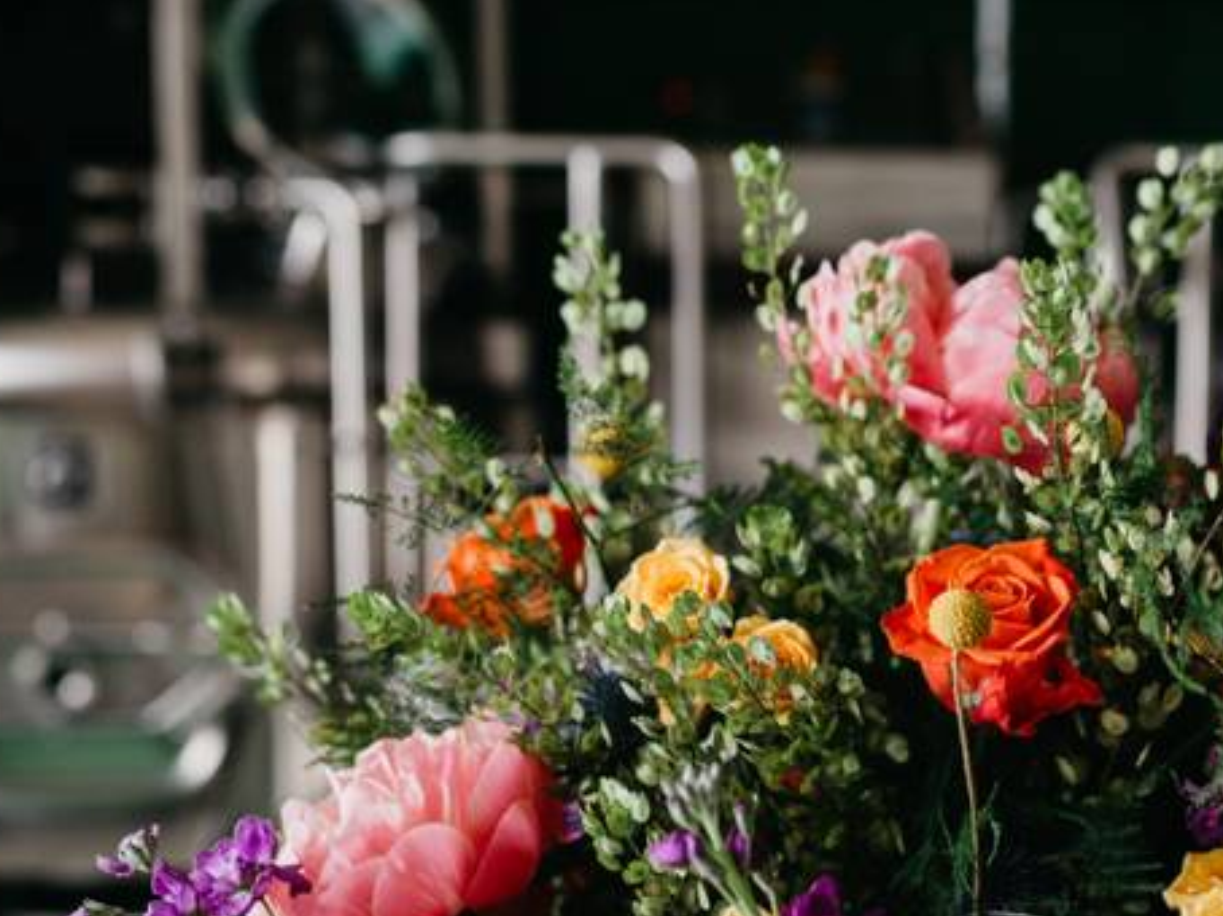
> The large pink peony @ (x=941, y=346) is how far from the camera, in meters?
1.040 m.
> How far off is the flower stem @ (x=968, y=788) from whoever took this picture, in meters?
0.988 m.
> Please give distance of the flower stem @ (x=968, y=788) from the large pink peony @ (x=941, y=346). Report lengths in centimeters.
15.6 cm.
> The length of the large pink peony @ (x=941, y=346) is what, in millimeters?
119 mm.
